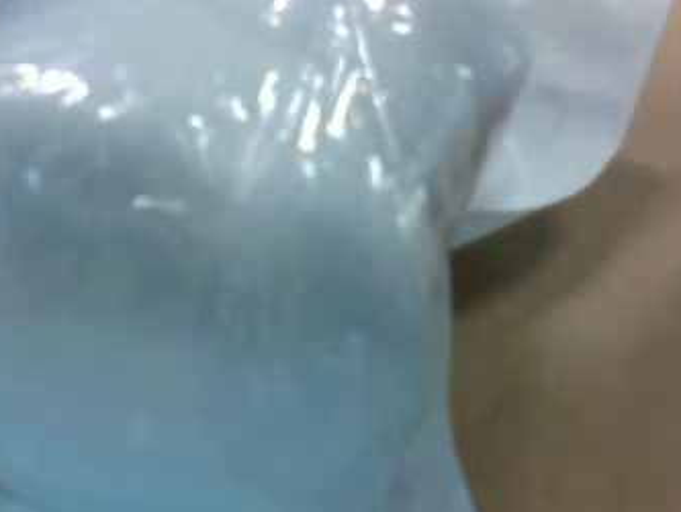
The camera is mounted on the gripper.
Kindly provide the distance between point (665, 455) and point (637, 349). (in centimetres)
1.2
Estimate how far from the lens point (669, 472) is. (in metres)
0.112
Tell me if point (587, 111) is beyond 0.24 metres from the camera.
nope
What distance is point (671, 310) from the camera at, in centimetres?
12.4
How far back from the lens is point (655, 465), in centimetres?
11.2
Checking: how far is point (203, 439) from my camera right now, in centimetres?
9.3
